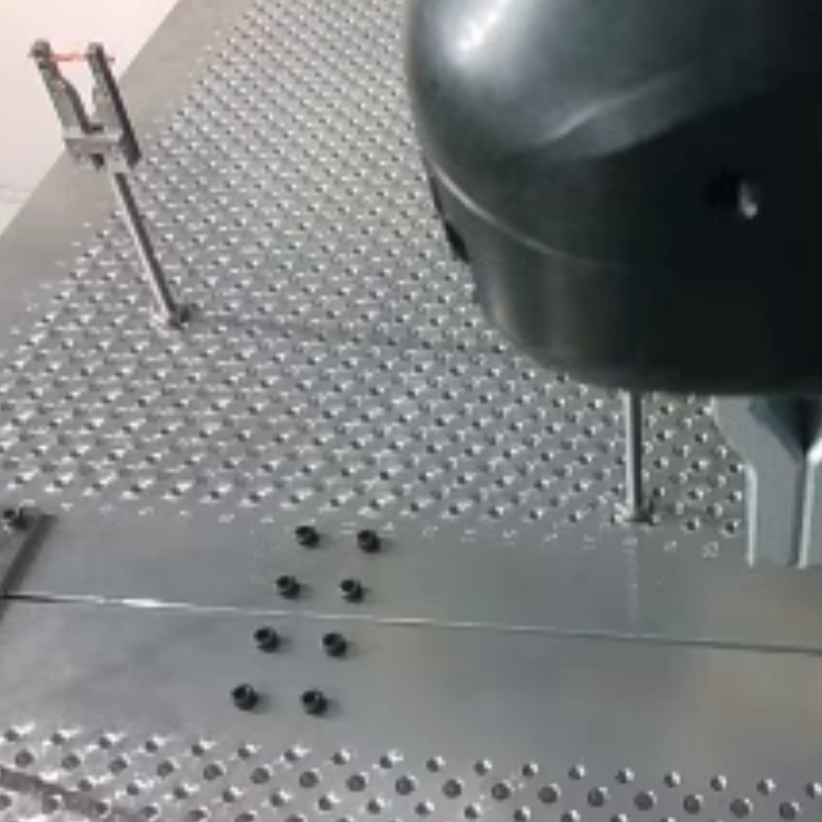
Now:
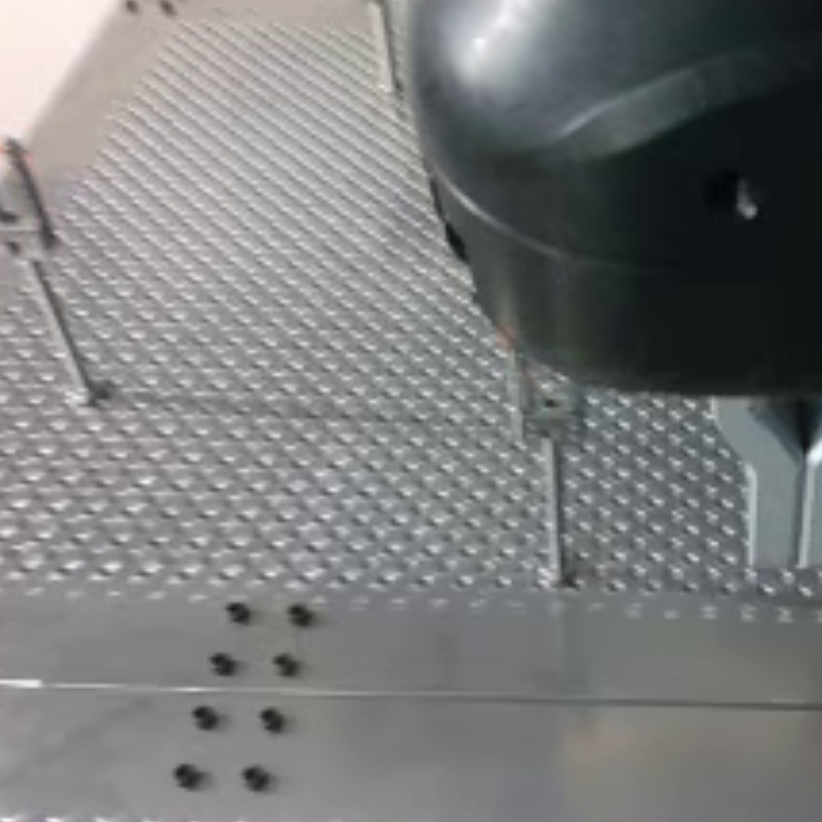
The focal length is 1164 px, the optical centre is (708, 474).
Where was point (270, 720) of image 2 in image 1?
[333, 645]
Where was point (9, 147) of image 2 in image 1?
[93, 52]
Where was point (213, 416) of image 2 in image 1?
[292, 341]
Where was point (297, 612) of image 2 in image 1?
[366, 538]
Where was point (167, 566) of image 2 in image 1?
[238, 488]
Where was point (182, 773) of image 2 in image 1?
[241, 695]
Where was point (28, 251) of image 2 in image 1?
[113, 164]
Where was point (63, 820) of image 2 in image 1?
[120, 735]
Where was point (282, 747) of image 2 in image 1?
[343, 672]
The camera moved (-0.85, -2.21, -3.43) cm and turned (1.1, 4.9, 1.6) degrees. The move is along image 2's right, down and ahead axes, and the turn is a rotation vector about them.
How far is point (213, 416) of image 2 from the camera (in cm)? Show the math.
In image 1: (292, 341)
Lens distortion: small
With the camera's turn undone = (292, 341) rotated by (-1.1, -4.9, -1.6) degrees = (173, 373)
Shift in y = 373 − 416 = -43 px
Pixels from centre = 373 − 474 = -101 px
Depth = (focal length × move down − pixels from centre × move ahead) ÷ shift = (1164 × (-2.21) − (-101) × (-3.43)) ÷ (-43) = (-2572.44 − 346.43) ÷ (-43) = -2918.87 ÷ (-43) = 67.9 cm
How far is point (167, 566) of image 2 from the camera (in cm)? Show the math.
In image 1: (238, 488)
Lens distortion: small
With the camera's turn undone = (238, 488) rotated by (-1.1, -4.9, -1.6) degrees = (118, 526)
Shift in x = 118 − 167 = -49 px
Pixels from centre = 118 − 708 = -590 px
Depth = (focal length × move right − pixels from centre × move ahead) ÷ shift = (1164 × (-0.85) − (-590) × (-3.43)) ÷ (-49) = (-989.4 − 2023.7) ÷ (-49) = -3013.1 ÷ (-49) = 61.5 cm
